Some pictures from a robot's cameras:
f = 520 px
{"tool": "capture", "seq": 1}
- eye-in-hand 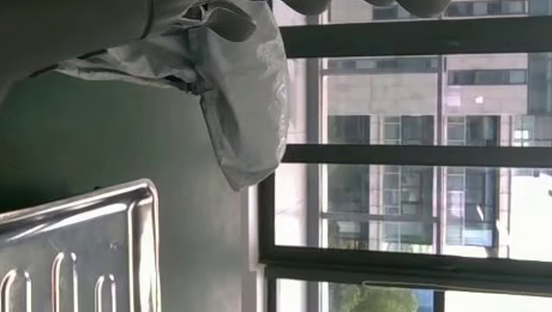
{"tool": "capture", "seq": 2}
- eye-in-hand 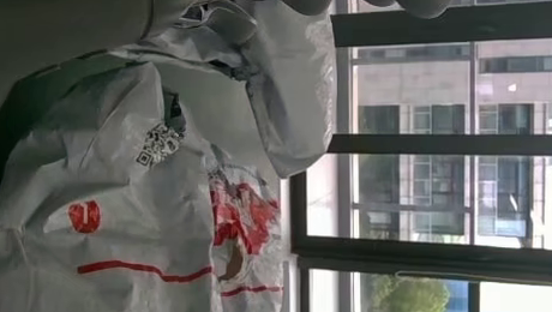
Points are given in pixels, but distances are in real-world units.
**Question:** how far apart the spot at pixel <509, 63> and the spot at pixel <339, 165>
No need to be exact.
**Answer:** They're about 4 ft apart.

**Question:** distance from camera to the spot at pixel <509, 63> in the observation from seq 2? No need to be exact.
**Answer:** About 9 ft from the camera.

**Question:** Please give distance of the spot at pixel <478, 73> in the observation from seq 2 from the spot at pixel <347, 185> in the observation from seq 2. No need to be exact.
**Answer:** About 3 ft, straight-line.

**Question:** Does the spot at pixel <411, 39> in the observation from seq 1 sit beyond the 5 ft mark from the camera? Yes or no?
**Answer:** yes

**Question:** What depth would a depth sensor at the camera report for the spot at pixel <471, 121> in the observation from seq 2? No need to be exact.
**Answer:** 9 ft.

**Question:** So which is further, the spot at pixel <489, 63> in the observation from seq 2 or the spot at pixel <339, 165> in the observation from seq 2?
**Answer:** The spot at pixel <339, 165> in the observation from seq 2 is deeper.

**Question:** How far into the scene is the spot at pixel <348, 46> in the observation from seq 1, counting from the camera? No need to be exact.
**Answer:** Depth: 10 ft.

